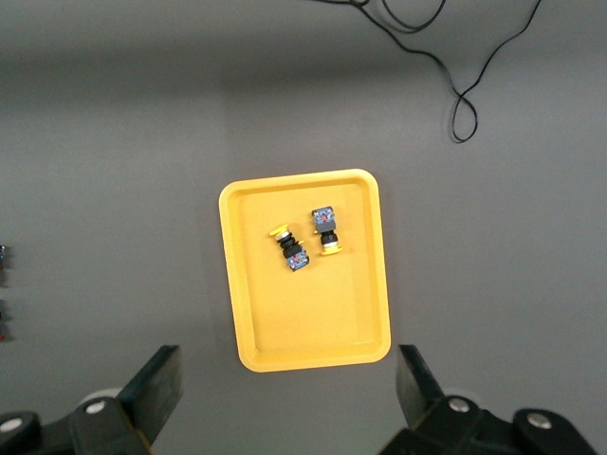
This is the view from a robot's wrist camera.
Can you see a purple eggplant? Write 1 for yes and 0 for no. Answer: 0
